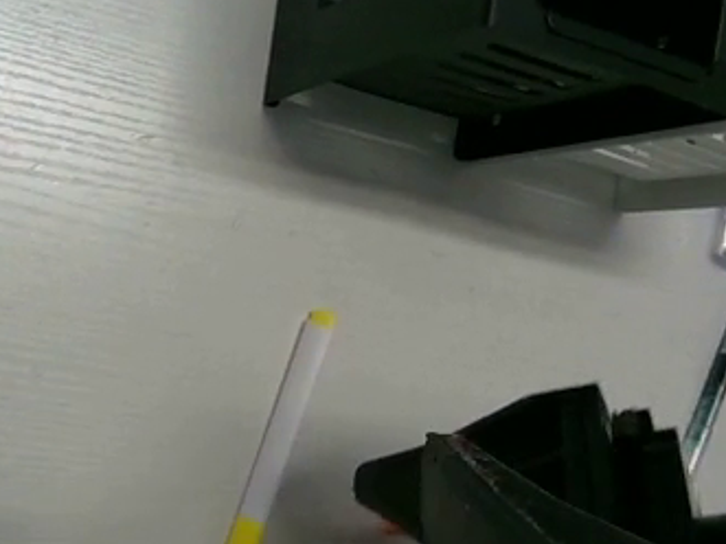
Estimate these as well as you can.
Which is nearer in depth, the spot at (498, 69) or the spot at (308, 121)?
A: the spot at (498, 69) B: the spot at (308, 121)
A

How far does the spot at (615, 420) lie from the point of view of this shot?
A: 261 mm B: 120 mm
A

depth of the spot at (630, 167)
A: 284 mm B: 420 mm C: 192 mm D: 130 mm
B

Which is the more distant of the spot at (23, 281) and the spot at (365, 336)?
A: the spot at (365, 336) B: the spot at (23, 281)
A

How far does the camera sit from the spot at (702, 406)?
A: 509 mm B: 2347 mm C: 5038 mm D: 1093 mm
A

